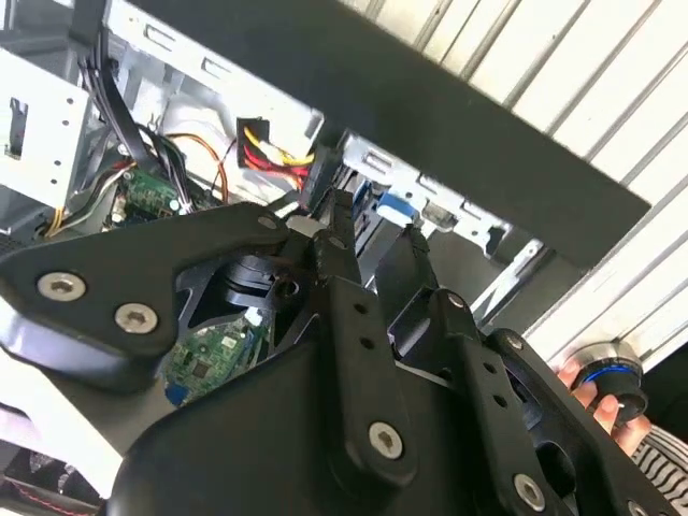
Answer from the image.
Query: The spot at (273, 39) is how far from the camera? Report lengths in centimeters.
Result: About 15 cm.
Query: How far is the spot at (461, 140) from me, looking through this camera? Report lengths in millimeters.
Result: The spot at (461, 140) sits about 159 mm away.
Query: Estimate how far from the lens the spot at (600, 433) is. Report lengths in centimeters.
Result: Its depth is about 9 cm.
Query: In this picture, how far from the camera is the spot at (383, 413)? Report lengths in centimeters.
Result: The camera is 7 cm from the spot at (383, 413).
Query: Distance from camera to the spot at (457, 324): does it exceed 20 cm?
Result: no
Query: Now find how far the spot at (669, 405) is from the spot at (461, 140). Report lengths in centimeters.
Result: Just about 71 cm.
